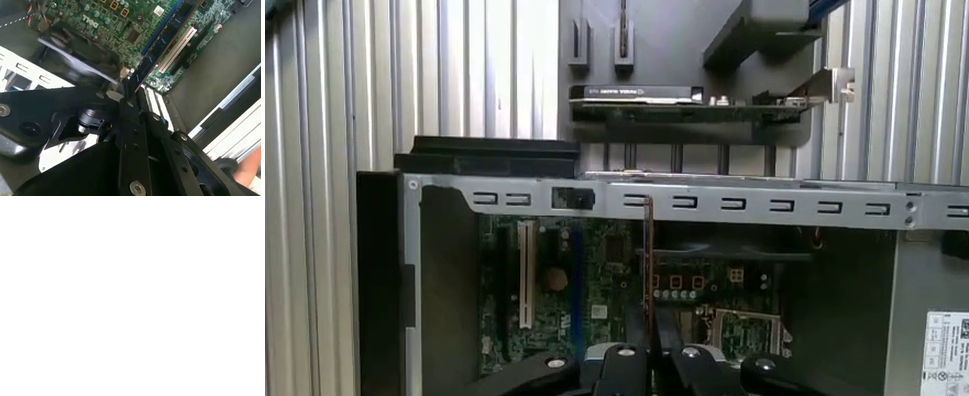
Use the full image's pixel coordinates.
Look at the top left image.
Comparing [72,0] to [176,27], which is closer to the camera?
[176,27]

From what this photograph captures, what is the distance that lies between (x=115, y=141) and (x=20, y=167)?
40 mm

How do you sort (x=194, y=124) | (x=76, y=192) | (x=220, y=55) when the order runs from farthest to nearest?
(x=220, y=55) → (x=194, y=124) → (x=76, y=192)

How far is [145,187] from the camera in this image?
0.065 metres

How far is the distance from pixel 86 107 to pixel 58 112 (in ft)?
0.056

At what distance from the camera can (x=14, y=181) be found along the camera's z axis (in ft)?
0.196

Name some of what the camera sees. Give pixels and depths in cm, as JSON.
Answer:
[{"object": "ram", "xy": [167, 32], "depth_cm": 14.5}]

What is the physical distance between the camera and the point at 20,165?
0.215ft

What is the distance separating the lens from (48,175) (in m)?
0.061

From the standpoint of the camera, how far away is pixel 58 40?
21.0 centimetres

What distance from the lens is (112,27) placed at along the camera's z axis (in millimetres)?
320

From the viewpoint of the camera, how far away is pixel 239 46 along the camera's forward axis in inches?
10.87

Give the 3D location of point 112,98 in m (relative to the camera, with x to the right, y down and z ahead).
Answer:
(-0.011, 0.000, 0.125)

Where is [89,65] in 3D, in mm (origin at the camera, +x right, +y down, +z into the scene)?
(-42, -33, 203)

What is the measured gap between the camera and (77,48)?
8.84 inches

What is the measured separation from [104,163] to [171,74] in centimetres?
30.7

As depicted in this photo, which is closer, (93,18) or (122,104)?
(122,104)

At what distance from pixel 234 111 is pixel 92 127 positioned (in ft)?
0.571
